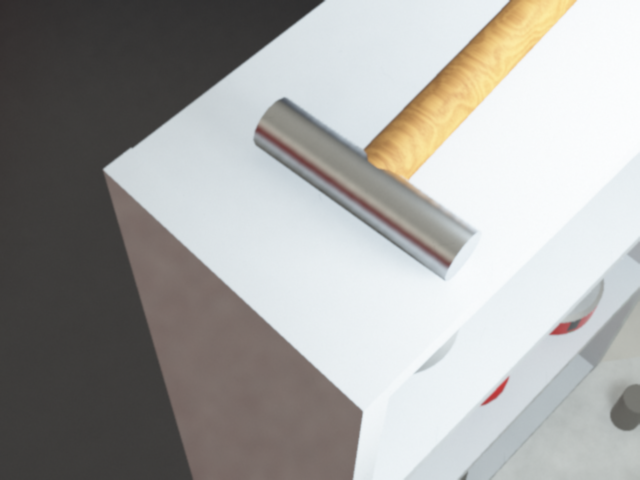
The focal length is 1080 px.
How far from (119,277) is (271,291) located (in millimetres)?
1599

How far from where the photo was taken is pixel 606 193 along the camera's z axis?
0.761 meters

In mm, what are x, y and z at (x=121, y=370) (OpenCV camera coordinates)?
(-357, 234, 1941)

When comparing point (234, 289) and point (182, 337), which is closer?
point (234, 289)

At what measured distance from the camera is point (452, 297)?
18.67 inches

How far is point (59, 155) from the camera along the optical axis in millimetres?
2162

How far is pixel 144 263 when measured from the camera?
0.561 meters

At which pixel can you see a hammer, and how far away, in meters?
(410, 142), 0.484 meters

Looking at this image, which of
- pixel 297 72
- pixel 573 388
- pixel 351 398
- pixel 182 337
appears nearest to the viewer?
pixel 351 398

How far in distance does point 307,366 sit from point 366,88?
0.146 m

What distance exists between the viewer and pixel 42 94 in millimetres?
2235

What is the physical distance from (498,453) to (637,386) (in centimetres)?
16.0

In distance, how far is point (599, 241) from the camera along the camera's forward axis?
0.742 metres

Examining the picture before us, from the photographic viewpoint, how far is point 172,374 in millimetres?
699

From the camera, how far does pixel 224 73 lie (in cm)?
226.9

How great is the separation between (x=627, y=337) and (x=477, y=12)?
742mm

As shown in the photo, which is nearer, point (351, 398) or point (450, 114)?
point (351, 398)

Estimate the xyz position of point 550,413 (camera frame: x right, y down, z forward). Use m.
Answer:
(0.245, 0.184, 1.147)
